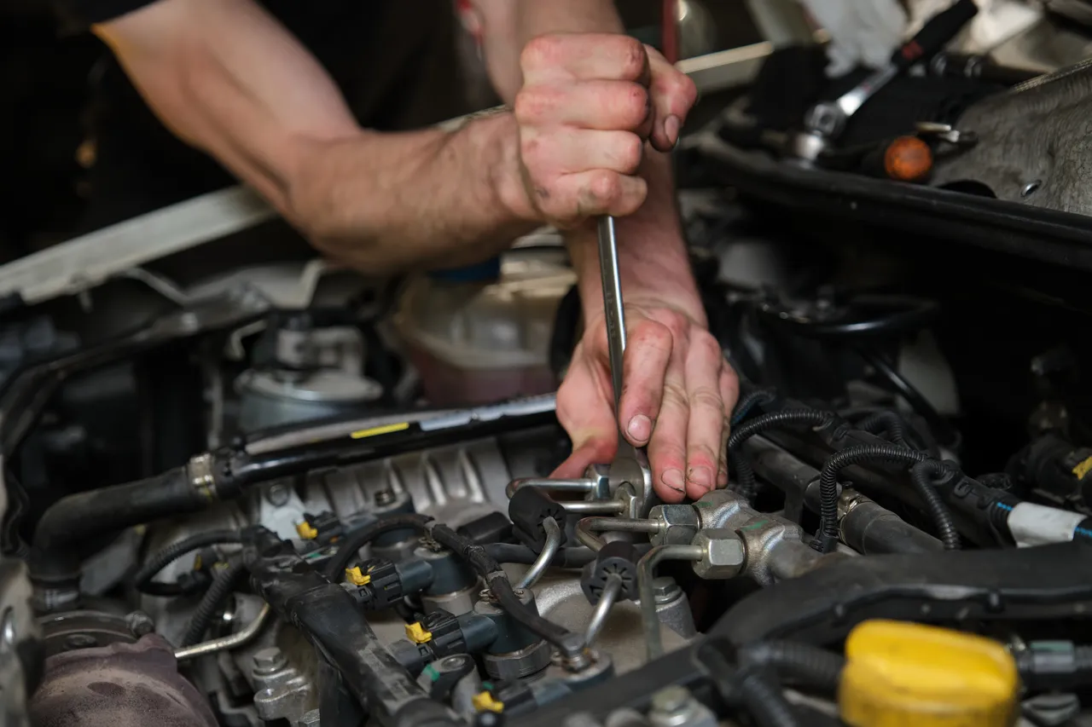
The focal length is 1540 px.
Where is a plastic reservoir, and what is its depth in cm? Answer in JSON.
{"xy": [484, 326], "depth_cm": 112.7}
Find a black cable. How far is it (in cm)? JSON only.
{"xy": [507, 591], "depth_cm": 70.1}
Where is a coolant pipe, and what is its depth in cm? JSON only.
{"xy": [102, 522], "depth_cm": 86.0}
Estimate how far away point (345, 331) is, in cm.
116.3
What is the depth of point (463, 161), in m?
0.988
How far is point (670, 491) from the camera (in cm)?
77.5
